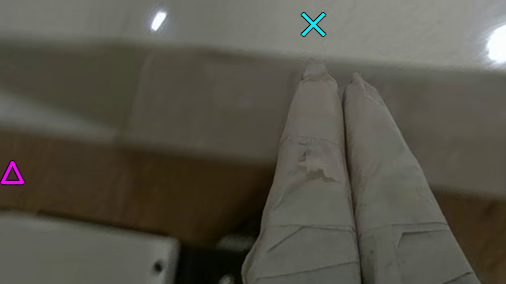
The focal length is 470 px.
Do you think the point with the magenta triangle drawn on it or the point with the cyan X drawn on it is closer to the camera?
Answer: the point with the cyan X drawn on it
